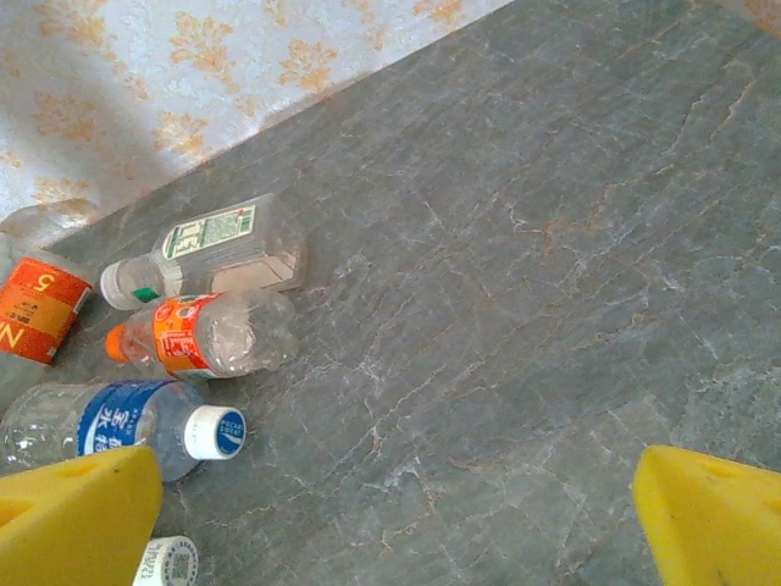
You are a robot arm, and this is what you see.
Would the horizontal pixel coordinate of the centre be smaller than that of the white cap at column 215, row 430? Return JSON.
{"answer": "no"}
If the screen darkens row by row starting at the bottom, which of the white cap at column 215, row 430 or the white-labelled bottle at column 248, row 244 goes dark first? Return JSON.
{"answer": "the white cap"}
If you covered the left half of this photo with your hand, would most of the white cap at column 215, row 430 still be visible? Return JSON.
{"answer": "no"}
